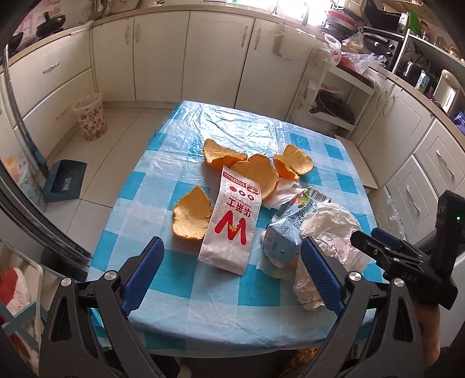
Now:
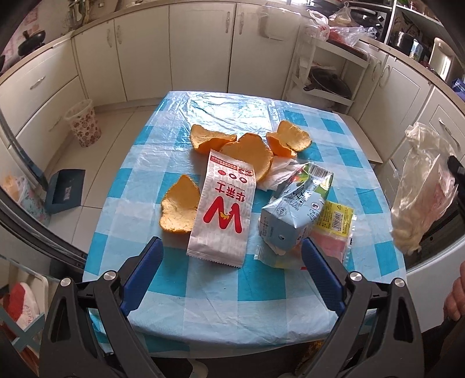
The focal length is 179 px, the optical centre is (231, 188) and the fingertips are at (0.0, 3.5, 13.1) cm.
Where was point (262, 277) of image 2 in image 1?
[261, 285]
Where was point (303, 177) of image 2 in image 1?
[304, 200]
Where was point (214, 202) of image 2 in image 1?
[225, 215]
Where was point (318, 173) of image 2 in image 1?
[317, 197]
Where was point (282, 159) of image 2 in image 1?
[286, 181]
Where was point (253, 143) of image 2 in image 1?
[261, 164]
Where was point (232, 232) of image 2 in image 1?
[237, 243]
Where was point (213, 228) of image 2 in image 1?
[222, 239]
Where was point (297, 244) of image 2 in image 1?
[295, 258]
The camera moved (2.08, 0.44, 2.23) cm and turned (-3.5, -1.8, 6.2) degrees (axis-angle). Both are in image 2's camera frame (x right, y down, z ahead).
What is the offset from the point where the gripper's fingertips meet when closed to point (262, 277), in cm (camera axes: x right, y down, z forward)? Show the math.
In image 1: (261, 285)
Lens distortion: too large to triangulate
Depth ≈ 18.2 cm
Right of the camera ≈ 3.5 cm
Down from the camera ≈ 9.9 cm
From the fingertips = (right, down, depth) - fingertips = (3.5, 9.9, 18.2) - (0.0, 3.5, 13.1) = (3.5, 6.4, 5.1) cm
Would the fingertips close on that exact spot? no
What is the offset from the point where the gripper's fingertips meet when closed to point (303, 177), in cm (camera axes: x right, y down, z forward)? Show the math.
In image 1: (304, 200)
Lens distortion: small
Without the rotation = (304, 200) rotated by (3.5, 1.8, -6.2) degrees = (311, 181)
Shift in x = 311 - 303 = 8 px, too small to triangulate
Depth ≈ 22.0 cm
Right of the camera ≈ 9.4 cm
Down from the camera ≈ -1.5 cm
From the fingertips = (right, down, depth) - fingertips = (9.4, -1.5, 22.0) - (0.0, 3.5, 13.1) = (9.4, -5.0, 8.9) cm
Would the fingertips close on that exact spot? no
